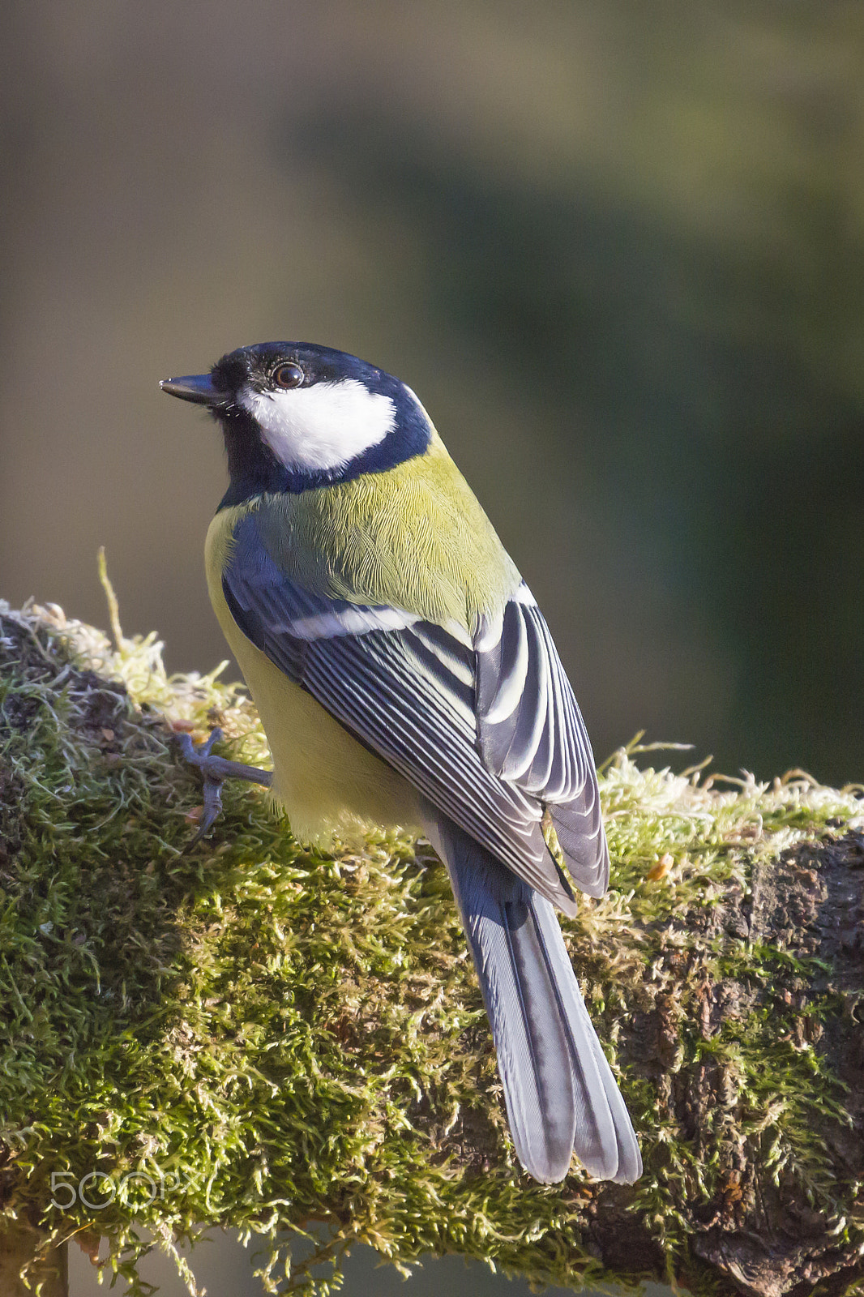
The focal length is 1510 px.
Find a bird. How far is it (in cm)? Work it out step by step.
Pixel: (414, 699)
Opposite edges: (265, 343), (622, 1179)
Size in the image = sqrt((622 - 265)^2 + (1179 - 343)^2) = 909 px
Real size ≈ 12.8 cm
Depth = focal length * real size / size in the image = 1510 * 12.8 / 909 = 21.3 cm
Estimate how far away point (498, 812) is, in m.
0.193
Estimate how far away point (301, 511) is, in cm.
22.6
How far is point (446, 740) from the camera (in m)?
0.202
